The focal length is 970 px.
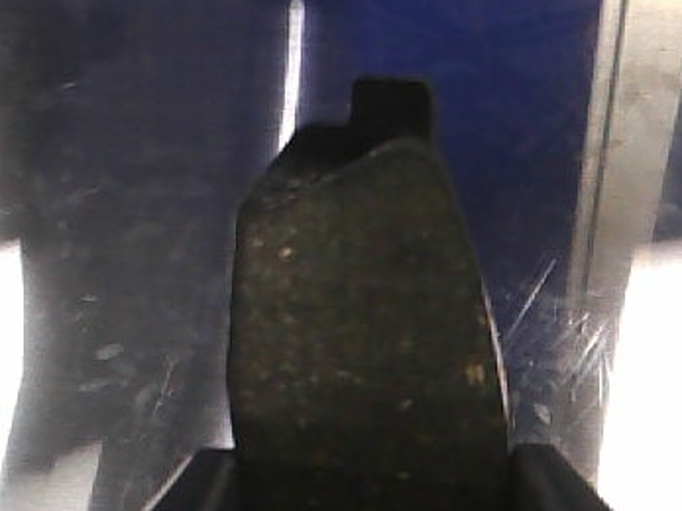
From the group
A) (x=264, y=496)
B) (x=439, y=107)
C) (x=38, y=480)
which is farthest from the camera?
(x=439, y=107)

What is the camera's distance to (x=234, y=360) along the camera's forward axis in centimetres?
11.7

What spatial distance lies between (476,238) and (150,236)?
12.6 centimetres

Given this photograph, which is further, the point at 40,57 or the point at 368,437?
the point at 40,57

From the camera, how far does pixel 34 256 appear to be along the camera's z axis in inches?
14.95

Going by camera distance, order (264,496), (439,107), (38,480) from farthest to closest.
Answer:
(439,107)
(38,480)
(264,496)

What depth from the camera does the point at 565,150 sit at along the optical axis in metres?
0.382

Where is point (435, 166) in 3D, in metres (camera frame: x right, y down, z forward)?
(0.012, -0.011, 0.120)

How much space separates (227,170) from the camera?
395mm

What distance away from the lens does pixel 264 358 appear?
0.385ft

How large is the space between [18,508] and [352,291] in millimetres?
241

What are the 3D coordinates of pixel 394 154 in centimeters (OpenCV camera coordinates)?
(0.7, -1.3, 12.0)

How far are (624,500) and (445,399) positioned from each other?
8.20 inches

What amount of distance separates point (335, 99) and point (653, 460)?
7.74 inches

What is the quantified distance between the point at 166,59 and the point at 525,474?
0.361m

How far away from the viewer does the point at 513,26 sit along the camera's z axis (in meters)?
0.425

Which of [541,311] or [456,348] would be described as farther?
[541,311]

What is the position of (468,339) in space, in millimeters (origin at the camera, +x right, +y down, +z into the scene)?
(16, 10, 118)

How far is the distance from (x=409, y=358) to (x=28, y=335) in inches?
10.67

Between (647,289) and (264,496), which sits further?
(647,289)

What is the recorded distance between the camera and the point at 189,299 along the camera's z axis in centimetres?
36.1

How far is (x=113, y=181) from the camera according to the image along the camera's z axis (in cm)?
39.8

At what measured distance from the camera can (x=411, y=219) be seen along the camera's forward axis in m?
0.119
